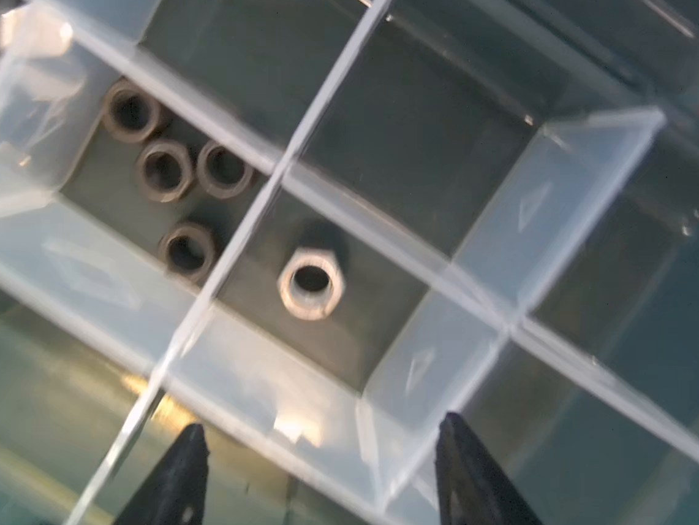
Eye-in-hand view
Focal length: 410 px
Prompt: Up or down, and how much, to bring the fingers in line with the black nut located at (135, 116) in the wrist camera picture?
Response: 5.2 centimetres up

Prompt: Give the lateral move that would center the gripper on the black nut located at (135, 116).
Response: 6.4 centimetres left

Prompt: How far do the arm's fingertips sit from the silver nut located at (311, 284)?
Response: approx. 7.1 centimetres

Prompt: What is the distance between the camera and the black nut located at (135, 116)?
Response: approx. 15.6 centimetres

